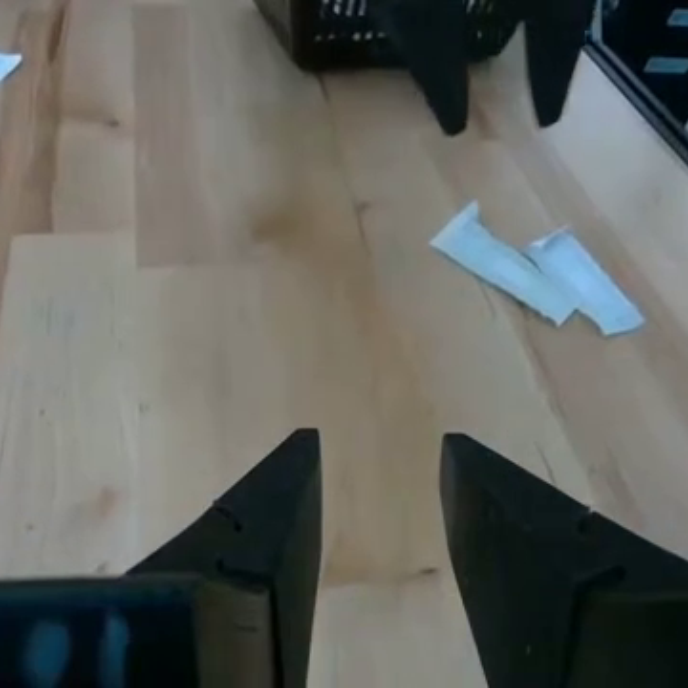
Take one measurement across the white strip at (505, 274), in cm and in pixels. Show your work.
True size ~ 6.1 cm
Opposite edges: (451, 221), (556, 324)
Apparent size = sqrt((556 - 451)**2 + (324 - 221)**2) = 147 px
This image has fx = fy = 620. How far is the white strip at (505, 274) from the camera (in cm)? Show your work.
Distance = focal length * true size / apparent size = 620 * 6.1 / 147 = 25.7 cm
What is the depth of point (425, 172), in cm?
28.2
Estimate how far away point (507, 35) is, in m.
0.348
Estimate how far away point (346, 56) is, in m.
0.330
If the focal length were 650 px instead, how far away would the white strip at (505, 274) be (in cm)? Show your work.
Distance = focal length * true size / apparent size = 650 * 6.1 / 147 = 27.0 cm
